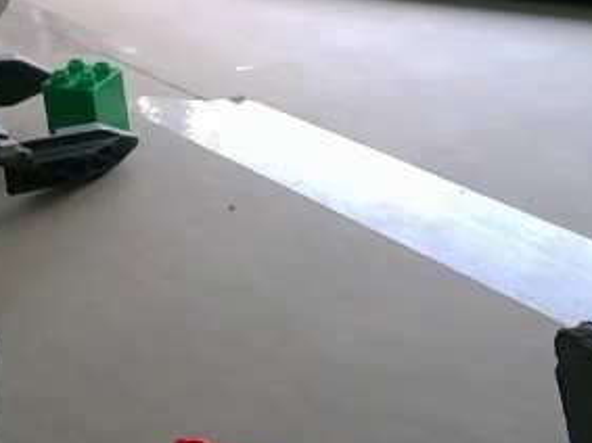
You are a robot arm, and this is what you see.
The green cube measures 1.6 inches across.
